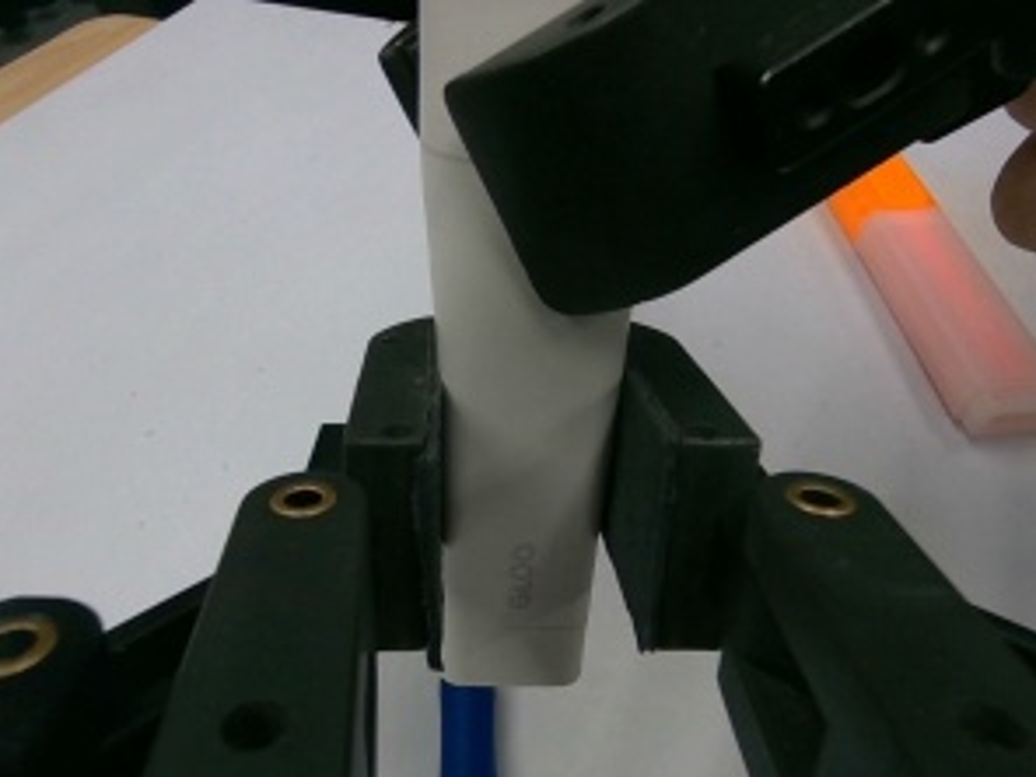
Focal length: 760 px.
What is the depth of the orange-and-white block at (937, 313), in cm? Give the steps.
True size ≈ 2.7 cm
Edge pixels: (905, 336), (989, 279)
Size in pixels = √((989 − 905)² + (336 − 279)²) = 102 px
Distance = focal length × true size ÷ size in pixels = 760 × 2.7 ÷ 102 = 20.1 cm
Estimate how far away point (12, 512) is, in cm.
20.7
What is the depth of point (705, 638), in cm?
8.7
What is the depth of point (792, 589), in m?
0.065
